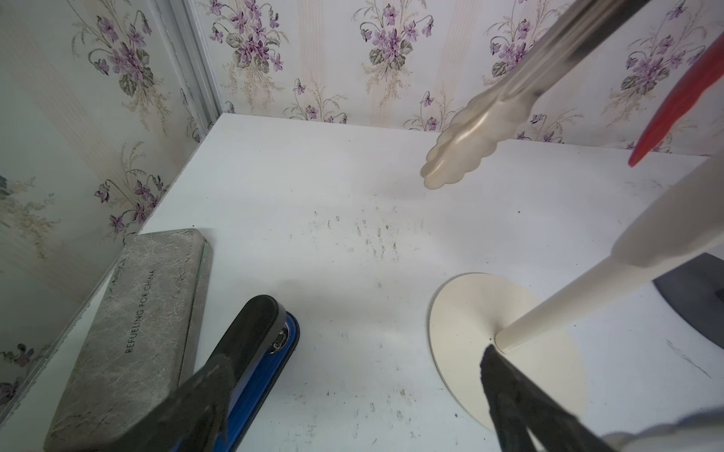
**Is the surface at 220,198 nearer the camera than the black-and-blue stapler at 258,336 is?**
No

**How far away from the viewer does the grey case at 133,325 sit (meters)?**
0.197 m

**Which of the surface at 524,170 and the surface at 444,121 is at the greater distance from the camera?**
The surface at 444,121

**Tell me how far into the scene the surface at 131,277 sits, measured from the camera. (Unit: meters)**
0.221 m

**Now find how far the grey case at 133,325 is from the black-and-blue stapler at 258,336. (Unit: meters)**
0.106 m

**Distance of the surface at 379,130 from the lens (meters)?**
0.458 m

